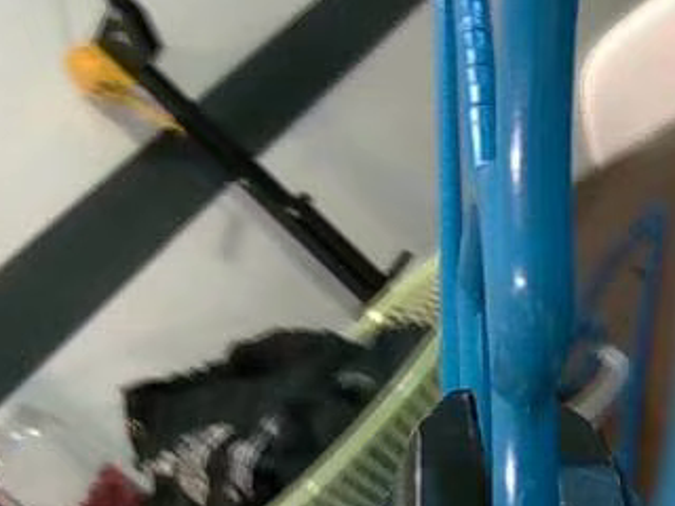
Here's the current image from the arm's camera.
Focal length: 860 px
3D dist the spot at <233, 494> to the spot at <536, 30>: 0.46m
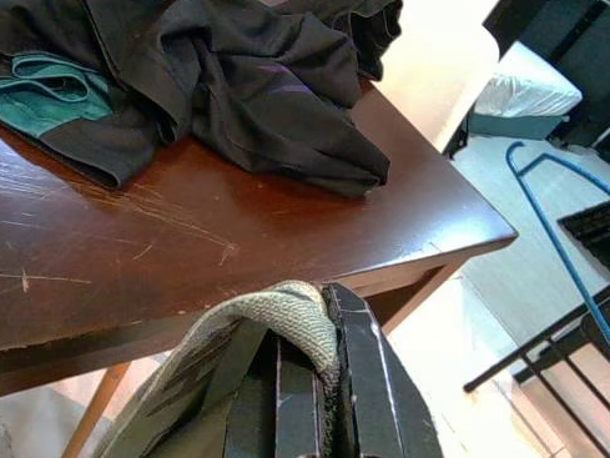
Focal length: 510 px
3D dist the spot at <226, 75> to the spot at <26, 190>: 0.17m
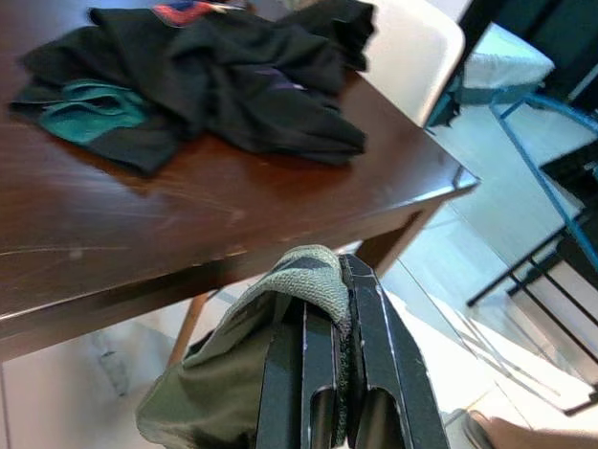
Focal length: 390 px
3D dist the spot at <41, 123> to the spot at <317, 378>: 0.31m
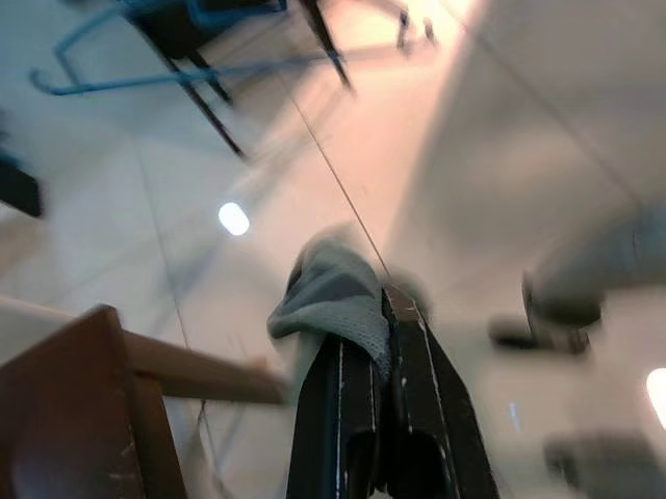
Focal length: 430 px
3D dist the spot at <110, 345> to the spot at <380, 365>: 0.40m
